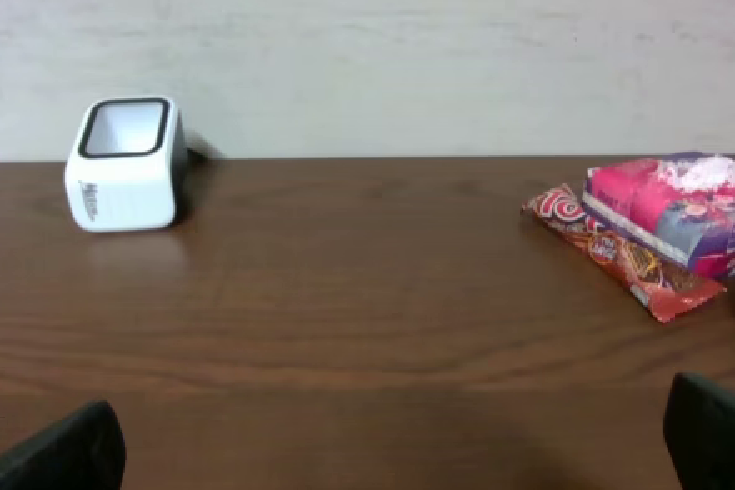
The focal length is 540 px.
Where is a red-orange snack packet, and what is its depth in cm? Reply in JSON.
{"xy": [672, 290], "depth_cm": 37.2}
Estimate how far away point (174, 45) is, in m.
0.551
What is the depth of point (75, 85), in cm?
57.2
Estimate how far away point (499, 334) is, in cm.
36.2
